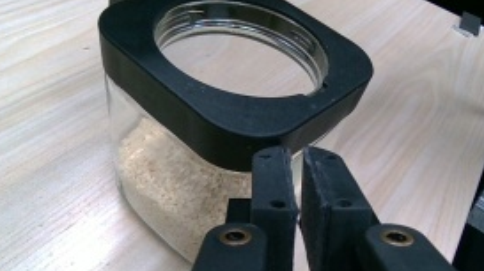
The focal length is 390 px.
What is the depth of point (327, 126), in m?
0.113
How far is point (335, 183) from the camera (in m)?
0.090
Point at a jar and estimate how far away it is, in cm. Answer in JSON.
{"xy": [190, 128], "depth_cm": 10.4}
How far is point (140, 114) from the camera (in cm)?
12.2
